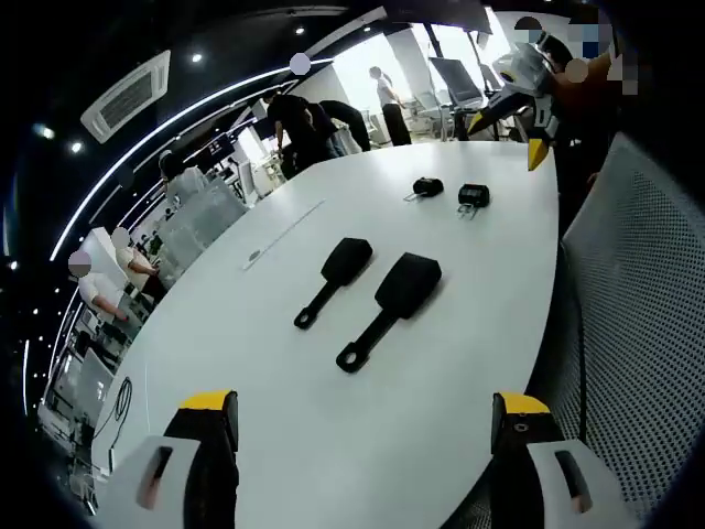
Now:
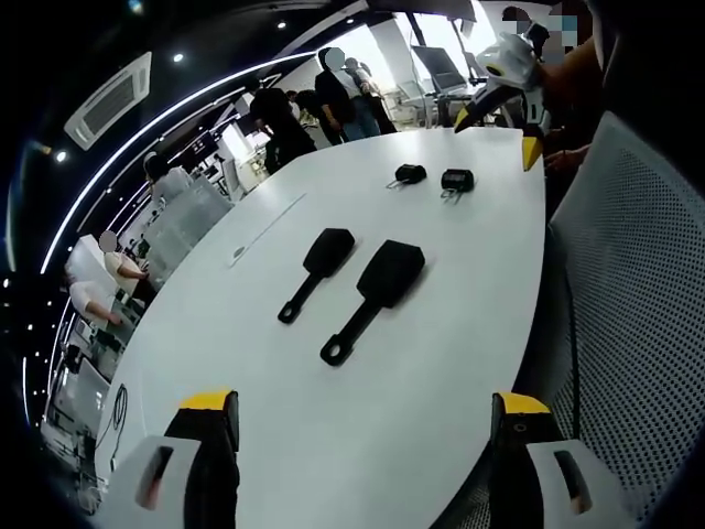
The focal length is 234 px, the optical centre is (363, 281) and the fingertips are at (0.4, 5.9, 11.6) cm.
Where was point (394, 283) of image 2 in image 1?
[411, 294]
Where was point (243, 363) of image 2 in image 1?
[255, 366]
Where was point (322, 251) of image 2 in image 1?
[340, 260]
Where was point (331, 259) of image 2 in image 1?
[348, 268]
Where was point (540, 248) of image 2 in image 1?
[552, 265]
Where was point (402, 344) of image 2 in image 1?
[418, 354]
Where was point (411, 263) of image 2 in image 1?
[428, 276]
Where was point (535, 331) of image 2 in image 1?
[546, 345]
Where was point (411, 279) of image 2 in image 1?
[428, 291]
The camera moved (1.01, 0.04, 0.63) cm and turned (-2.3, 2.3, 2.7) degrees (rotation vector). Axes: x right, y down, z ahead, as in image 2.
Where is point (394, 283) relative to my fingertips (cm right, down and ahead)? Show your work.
Same point in image 1: (411, 294)
Lens distortion: small
With the camera's turn undone = (411, 294) rotated by (2.3, -2.3, -2.7) degrees = (402, 282)
Shift in x = 402 - 394 = 8 px, too small to triangulate
Depth by eye ~ 24.3 cm
Right of the camera = (x - centre x) * depth / focal length = (394 - 363) * 24.3 / 234 = 3.2 cm
Down from the camera = (y - centre y) * depth / focal length = (283 - 281) * 24.3 / 234 = 0.2 cm
Offset = (right, down, depth) - fingertips = (3.2, 0.2, 24.3) - (0.4, 5.9, 11.6) = (2.8, -5.7, 12.7) cm
Would closing now pinch that exact spot? no
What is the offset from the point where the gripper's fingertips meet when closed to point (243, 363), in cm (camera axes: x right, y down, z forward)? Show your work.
Same point in image 1: (255, 366)
Lens distortion: too large to triangulate
Depth by eye ~ 28.0 cm
Right of the camera ~ -16.6 cm
Down from the camera ~ 11.4 cm
Offset = (right, down, depth) - fingertips = (-16.6, 11.4, 28.0) - (0.4, 5.9, 11.6) = (-17.0, 5.5, 16.4) cm
Would closing now pinch that exact spot? no
